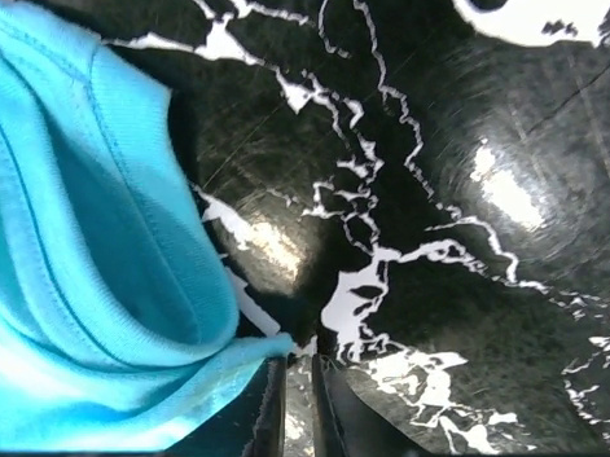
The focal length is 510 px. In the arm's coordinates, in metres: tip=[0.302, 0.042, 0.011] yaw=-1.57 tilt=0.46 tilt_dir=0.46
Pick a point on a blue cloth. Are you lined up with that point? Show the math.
Blue cloth: at (60, 306)
Spot straight below the gripper: (299, 361)
Error right in the picture ≈ -0.050 m
Error up in the picture ≈ 0.031 m
Picture right, in the arm's axes = (cos(yaw), sin(yaw)) = (cos(-1.57), sin(-1.57)) = (0.001, -1.000)
Picture up, in the arm's axes = (-sin(yaw), cos(yaw)) = (1.000, 0.001)
Move = error right × picture right + error up × picture up = -0.050 × (0.001, -1.000) + 0.031 × (1.000, 0.001) = (0.031, 0.050) m
Target = tip + move = (0.302, 0.042) + (0.031, 0.050) = (0.333, 0.092) m
Distance to move = √(0.031² + 0.050²) = 0.059 m
Lined up (within 0.02 m)? 0.059 ≥ 0.02, so no
